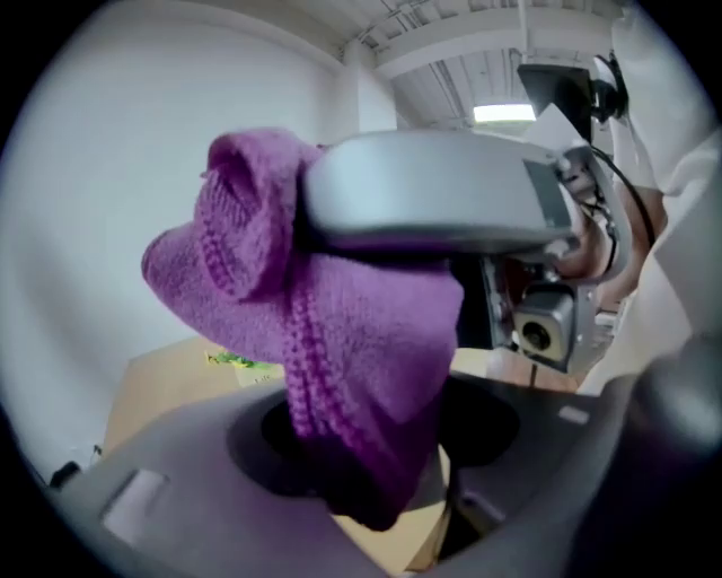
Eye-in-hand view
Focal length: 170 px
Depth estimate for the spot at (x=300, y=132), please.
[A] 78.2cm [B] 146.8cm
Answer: [A]
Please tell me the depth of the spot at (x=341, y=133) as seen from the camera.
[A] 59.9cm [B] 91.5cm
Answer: [B]
